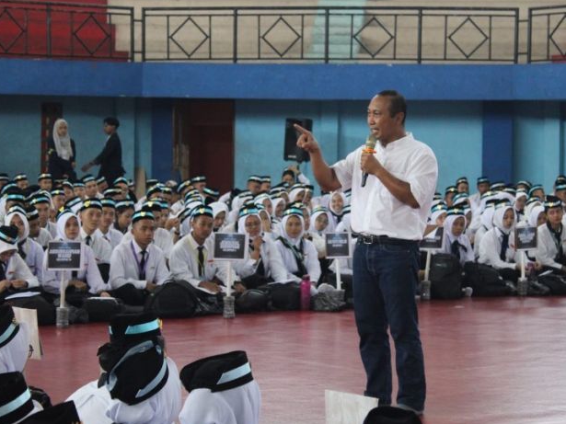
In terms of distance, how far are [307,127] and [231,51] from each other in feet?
14.2

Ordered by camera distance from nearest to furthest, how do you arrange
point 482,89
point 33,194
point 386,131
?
point 386,131, point 33,194, point 482,89

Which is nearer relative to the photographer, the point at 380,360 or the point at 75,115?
the point at 380,360

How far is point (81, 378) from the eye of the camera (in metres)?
8.57

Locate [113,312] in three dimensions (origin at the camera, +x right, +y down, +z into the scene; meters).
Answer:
(-1.59, 0.94, 11.53)

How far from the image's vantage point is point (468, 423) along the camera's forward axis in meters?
7.15

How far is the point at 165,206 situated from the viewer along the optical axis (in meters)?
14.4

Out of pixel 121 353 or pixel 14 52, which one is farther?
pixel 14 52

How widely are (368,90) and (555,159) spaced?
3892mm

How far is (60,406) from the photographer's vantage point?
385 cm

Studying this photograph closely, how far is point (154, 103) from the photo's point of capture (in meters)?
23.3

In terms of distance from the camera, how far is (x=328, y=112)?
22885mm

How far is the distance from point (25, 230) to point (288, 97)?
10.6 m

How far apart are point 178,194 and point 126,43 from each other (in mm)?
5470

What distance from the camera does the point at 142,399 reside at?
194 inches

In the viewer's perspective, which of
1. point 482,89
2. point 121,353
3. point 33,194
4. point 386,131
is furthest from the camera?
point 482,89

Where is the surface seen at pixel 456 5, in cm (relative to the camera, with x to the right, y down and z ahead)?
(336, -402, 2380)

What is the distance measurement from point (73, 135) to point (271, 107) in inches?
148

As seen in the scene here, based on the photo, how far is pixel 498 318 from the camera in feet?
39.4

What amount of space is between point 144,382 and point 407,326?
2.27m

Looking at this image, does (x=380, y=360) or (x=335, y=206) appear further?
(x=335, y=206)

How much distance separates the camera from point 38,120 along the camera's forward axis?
22845 millimetres

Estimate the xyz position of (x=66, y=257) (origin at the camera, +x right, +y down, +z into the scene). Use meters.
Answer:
(-1.97, 0.42, 11.19)
